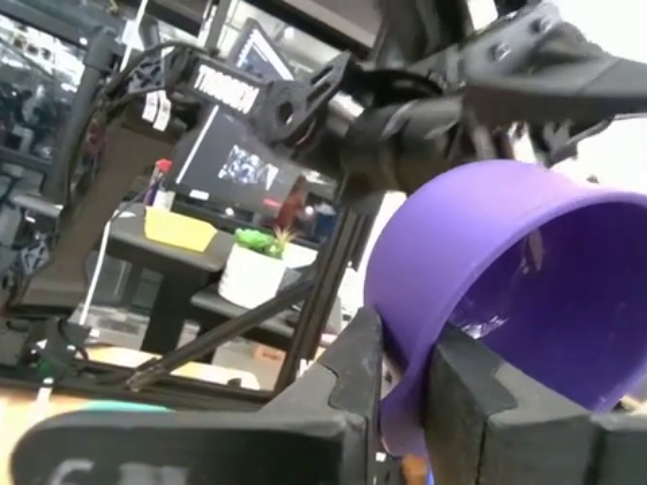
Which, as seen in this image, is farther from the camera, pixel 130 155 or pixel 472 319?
pixel 130 155

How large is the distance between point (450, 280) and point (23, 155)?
3.542 metres

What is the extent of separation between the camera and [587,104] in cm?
13.9

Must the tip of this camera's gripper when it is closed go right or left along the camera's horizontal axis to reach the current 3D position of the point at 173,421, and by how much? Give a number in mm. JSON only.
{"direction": "left", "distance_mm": 30}

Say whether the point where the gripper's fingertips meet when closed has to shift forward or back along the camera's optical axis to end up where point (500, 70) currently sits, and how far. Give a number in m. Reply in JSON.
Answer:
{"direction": "forward", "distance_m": 0.054}

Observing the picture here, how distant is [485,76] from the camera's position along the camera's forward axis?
16.1 centimetres

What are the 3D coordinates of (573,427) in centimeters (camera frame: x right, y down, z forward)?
(2.2, 1.7, 3.7)

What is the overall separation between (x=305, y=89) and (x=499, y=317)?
0.217m

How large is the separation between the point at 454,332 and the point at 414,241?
0.023 meters

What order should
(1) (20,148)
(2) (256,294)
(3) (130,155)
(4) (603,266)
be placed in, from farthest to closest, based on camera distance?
1. (1) (20,148)
2. (2) (256,294)
3. (3) (130,155)
4. (4) (603,266)

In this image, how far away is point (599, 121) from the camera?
0.140 metres

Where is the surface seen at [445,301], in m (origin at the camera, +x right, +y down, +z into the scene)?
(0.023, 0.011, 0.081)

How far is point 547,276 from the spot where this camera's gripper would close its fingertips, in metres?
0.056

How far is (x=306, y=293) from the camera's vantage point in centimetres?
64.7

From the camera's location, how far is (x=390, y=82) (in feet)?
0.911

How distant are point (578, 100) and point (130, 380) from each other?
0.631 meters

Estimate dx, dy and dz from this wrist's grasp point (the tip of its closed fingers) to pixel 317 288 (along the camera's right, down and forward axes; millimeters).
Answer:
(-25, 48, 536)

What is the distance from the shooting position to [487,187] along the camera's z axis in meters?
0.094

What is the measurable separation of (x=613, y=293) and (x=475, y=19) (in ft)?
0.439

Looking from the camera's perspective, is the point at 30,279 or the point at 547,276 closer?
the point at 547,276

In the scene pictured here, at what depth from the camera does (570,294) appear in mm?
124

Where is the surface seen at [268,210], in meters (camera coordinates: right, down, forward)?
(-0.146, -0.086, 1.201)

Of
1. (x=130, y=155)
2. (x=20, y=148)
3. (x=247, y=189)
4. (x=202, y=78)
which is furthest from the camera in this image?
(x=20, y=148)

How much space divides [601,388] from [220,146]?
92.5 centimetres

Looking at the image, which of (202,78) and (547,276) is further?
(202,78)

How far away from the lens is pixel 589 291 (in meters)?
0.119

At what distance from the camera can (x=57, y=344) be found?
1.966ft
